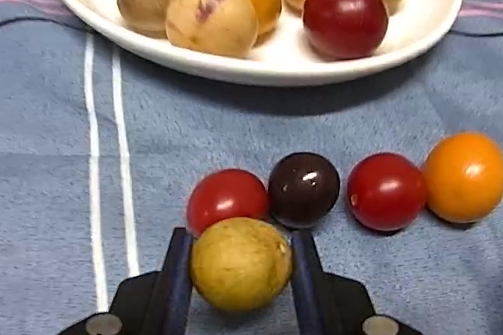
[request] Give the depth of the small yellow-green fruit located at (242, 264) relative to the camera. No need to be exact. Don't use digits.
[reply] Eleven centimetres.
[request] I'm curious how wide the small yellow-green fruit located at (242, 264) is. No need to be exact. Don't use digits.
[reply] Three centimetres.
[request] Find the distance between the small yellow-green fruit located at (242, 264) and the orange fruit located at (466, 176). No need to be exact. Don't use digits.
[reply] Ten centimetres.
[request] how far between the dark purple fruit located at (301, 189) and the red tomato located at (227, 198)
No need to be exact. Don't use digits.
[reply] Three centimetres.
